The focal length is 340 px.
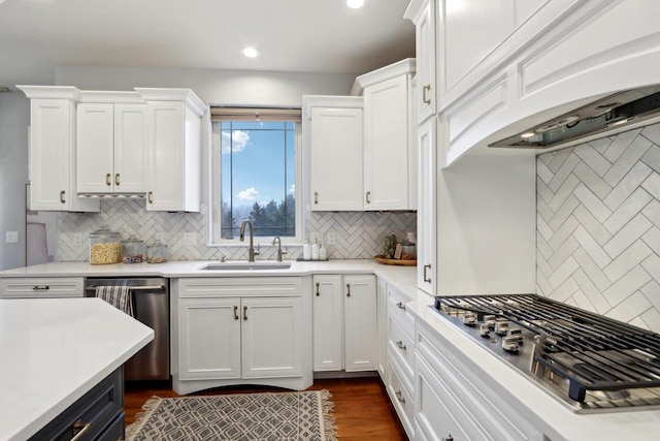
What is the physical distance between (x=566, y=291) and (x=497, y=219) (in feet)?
1.43

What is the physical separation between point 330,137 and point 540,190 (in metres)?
1.76

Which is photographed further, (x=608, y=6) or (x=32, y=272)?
(x=32, y=272)

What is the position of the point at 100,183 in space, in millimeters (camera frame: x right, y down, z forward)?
(-1991, -322, 2963)

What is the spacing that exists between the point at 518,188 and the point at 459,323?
854 mm

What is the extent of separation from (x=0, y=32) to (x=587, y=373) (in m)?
4.22

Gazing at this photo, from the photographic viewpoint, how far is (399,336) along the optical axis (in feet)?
6.59

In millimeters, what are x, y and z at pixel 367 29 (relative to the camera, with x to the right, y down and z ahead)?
(295, -1496, 2678)

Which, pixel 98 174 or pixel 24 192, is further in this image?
pixel 24 192

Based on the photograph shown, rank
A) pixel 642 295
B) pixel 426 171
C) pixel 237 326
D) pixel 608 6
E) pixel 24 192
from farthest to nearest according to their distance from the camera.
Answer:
pixel 24 192
pixel 237 326
pixel 426 171
pixel 642 295
pixel 608 6

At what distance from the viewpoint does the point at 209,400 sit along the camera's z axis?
8.01 ft

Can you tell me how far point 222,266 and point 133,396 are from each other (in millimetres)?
1132

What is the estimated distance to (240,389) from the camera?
2602 millimetres

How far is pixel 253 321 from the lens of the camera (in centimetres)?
256

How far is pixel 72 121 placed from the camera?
9.62 feet

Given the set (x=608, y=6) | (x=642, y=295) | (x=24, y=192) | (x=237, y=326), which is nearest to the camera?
(x=608, y=6)

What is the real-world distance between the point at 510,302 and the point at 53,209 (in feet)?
11.5

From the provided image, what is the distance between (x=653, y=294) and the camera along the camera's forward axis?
1096mm

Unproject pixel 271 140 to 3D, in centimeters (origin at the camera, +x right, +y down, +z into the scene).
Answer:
(-59, -81, 348)

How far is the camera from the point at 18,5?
2398 millimetres

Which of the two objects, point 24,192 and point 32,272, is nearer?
point 32,272

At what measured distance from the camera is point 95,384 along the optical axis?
0.83m

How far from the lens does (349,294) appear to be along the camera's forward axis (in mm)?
2646
